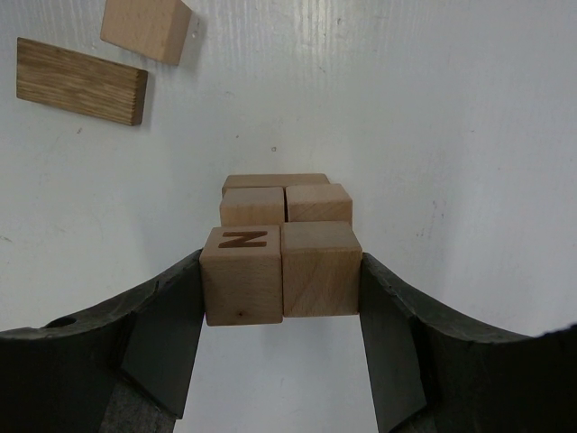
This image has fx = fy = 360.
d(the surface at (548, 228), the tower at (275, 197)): 19.9 cm
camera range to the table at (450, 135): 21.5 cm
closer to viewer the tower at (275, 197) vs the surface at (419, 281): the tower at (275, 197)
